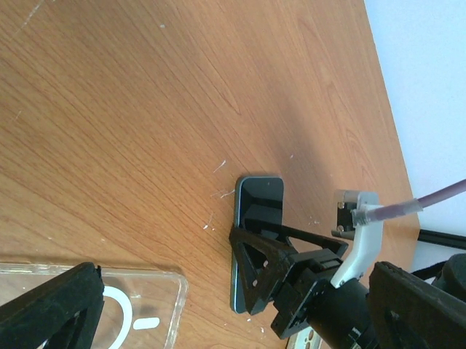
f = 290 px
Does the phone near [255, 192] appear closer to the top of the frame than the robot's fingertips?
yes
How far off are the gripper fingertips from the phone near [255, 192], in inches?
8.3 inches
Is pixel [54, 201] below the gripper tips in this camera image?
no
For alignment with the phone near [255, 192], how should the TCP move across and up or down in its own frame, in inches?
0.9 inches to the right / 2.9 inches down
